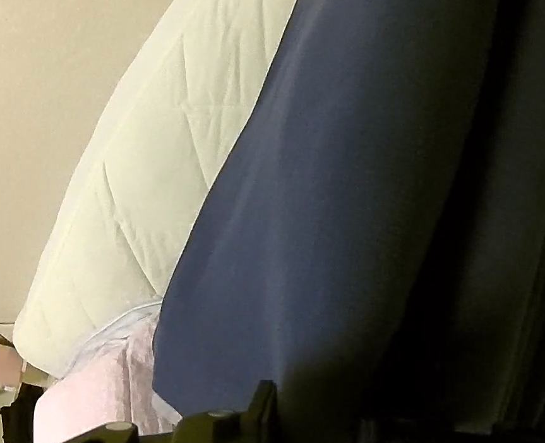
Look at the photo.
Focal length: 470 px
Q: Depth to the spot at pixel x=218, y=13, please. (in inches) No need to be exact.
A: It's roughly 18 in from the lens.
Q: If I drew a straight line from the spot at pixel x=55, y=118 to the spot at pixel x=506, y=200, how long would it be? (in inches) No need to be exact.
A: Looks like 27 in.
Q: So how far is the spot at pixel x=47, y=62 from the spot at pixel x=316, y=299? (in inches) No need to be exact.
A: Looks like 25 in.
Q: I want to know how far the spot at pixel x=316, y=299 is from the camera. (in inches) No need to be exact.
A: I'd say 4 in.
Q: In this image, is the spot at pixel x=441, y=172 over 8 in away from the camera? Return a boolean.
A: false
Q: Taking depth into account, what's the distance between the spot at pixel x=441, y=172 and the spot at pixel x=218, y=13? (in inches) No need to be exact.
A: Around 16 in, point to point.
